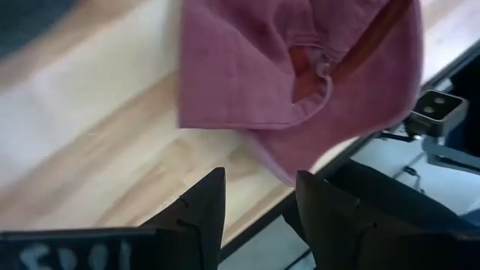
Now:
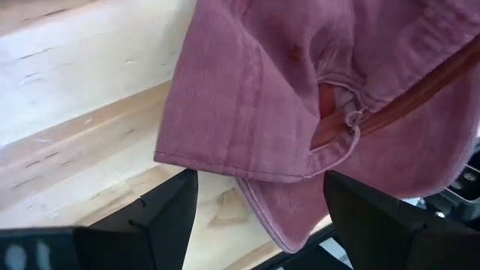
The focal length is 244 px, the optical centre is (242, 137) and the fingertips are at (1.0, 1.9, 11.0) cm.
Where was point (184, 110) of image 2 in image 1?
[192, 88]
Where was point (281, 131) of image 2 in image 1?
[265, 92]
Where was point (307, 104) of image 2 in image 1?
[282, 67]
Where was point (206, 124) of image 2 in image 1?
[209, 96]
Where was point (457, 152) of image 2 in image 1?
[412, 81]
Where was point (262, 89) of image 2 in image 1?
[243, 63]
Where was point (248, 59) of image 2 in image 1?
[228, 42]
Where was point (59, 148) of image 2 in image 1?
[104, 138]
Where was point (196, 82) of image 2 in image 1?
[196, 66]
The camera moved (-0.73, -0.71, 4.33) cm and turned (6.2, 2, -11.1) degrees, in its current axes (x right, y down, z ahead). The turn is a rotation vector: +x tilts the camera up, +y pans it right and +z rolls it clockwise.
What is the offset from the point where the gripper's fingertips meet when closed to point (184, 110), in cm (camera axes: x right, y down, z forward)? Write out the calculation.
Match in image 1: (192, 88)
Lens distortion: small
Without the rotation = (192, 88) rotated by (-6.2, -2, 11.1) degrees = (192, 105)
Parallax in x = 192 - 184 = 8 px, too small to triangulate
Estimated depth ≈ 10.8 cm
Right of the camera = (x - centre x) * depth / focal length = (184 - 242) * 10.8 / 244 = -2.6 cm
Down from the camera = (y - centre y) * depth / focal length = (110 - 137) * 10.8 / 244 = -1.2 cm
From the fingertips = (right, down, depth) - fingertips = (-2.6, -1.2, 10.8) - (1.0, 1.9, 11.0) = (-3.6, -3.1, -0.2) cm
If I closed now, would that point be between the fingertips? no
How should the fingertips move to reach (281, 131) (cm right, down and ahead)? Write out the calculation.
Match in image 1: (265, 92)
Lens distortion: small
Without the rotation = (265, 92) rotated by (-6.2, -2, 11.1) degrees = (262, 123)
Parallax in x = 262 - 281 = -19 px
Pixels from centre = 262 - 242 = 20 px
Depth = (focal length * move right - pixels from centre * move ahead) / parallax = (244 * (-0.73) - 20 * 4.33) / (-19) = (-178.12 - 86.6) / (-19) = -264.72 / (-19) = 13.9 cm
Right of the camera = (x - centre x) * depth / focal length = (281 - 242) * 13.9 / 244 = 2.2 cm
Down from the camera = (y - centre y) * depth / focal length = (131 - 137) * 13.9 / 244 = -0.3 cm
From the fingertips = (right, down, depth) - fingertips = (2.2, -0.3, 13.9) - (1.0, 1.9, 11.0) = (1.2, -2.2, 2.9) cm
If I closed now, would that point be between the fingertips? no
